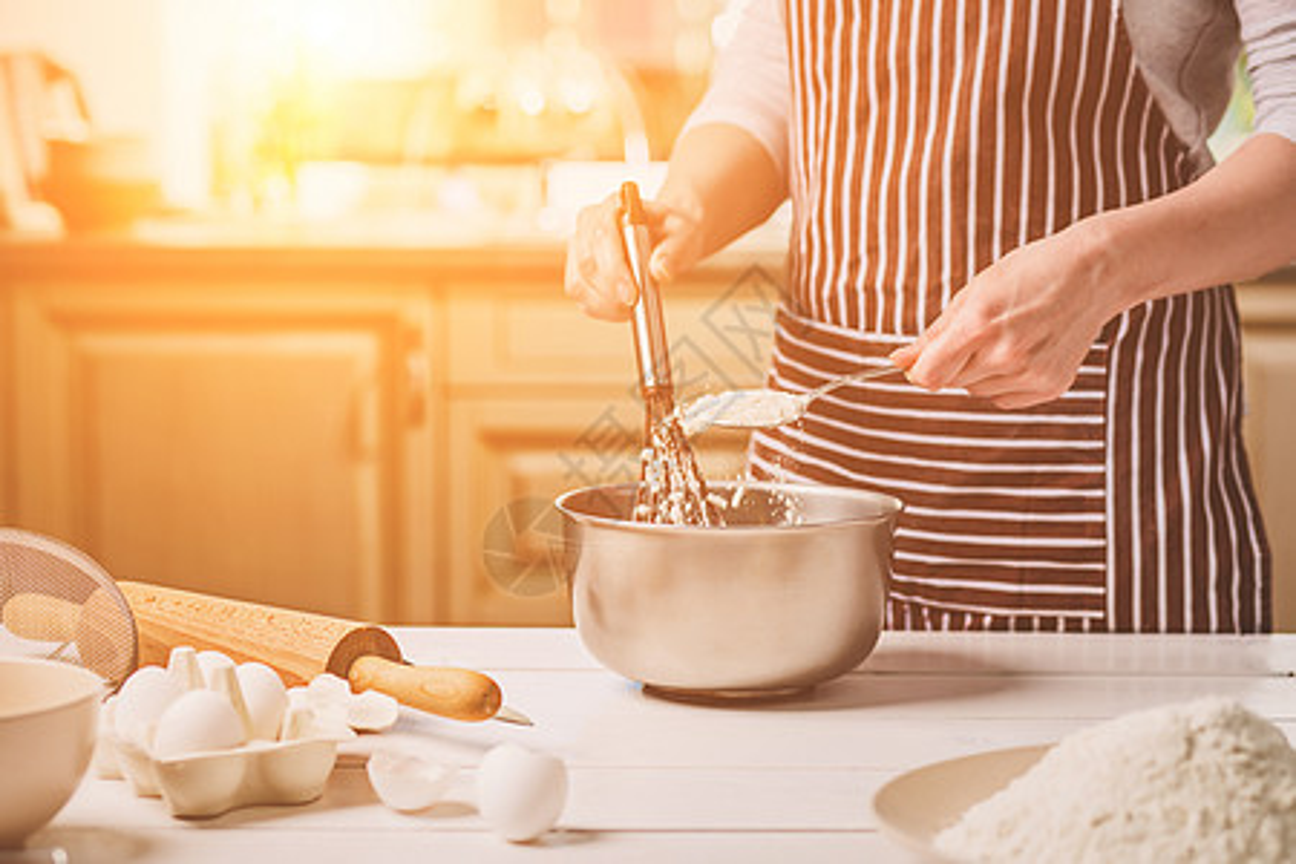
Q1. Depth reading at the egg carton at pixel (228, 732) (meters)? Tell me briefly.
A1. Depth: 1.34 meters.

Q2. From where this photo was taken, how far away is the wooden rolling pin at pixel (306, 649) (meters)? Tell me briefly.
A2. Estimated at 1.54 meters.

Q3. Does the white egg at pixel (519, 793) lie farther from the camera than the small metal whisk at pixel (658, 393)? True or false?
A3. False.

